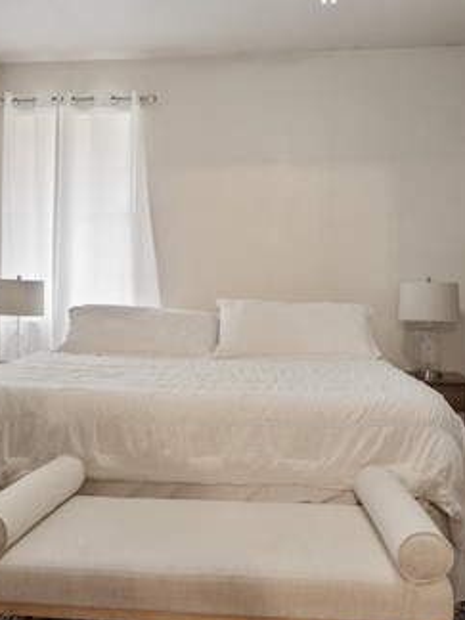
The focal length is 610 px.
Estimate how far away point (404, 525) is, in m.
1.536
